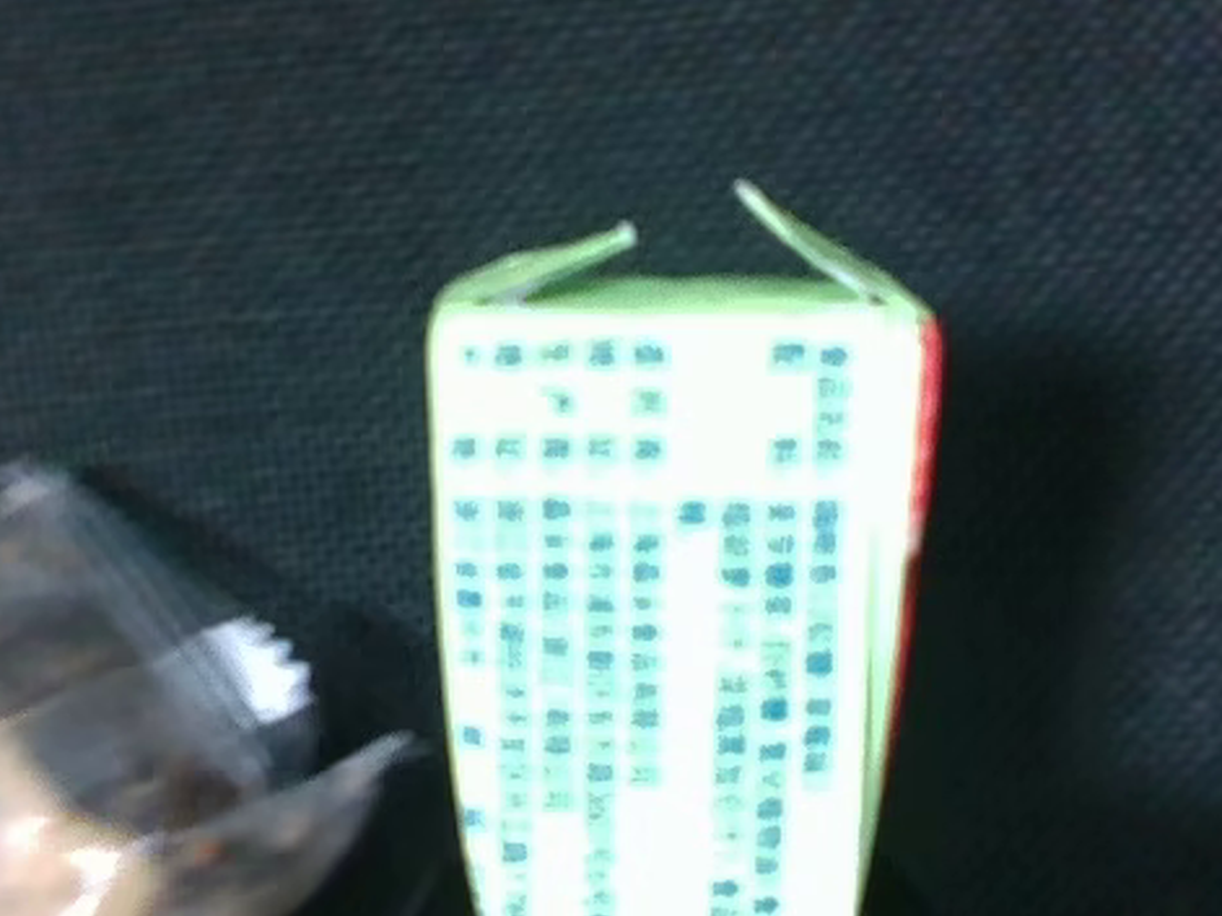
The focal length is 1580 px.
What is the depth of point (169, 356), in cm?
15.8
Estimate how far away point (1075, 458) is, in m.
0.158
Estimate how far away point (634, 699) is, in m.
0.090
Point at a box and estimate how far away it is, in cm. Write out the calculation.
Location: (662, 616)
Edges: (444, 687), (898, 687)
Apparent size = 898 - 444 = 454 px
Real size ~ 2.6 cm
Depth = focal length * real size / apparent size = 1580 * 2.6 / 454 = 9.0 cm
